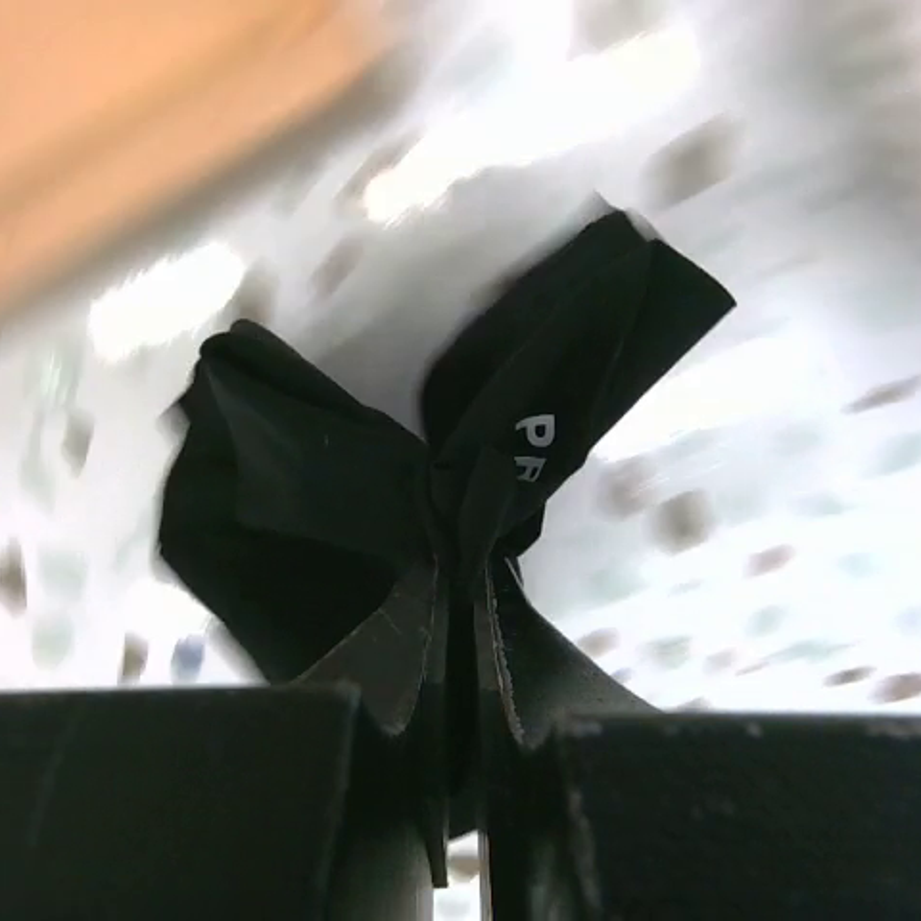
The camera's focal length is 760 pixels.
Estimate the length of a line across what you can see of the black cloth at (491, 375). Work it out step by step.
Real size ≈ 19.9 cm
Opposite edges: (164, 554), (695, 265)
Apparent size = √((695 − 164)² + (554 − 265)²) = 605 px
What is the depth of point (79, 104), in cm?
22.1
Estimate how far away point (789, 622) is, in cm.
27.4
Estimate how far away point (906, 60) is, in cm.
21.4
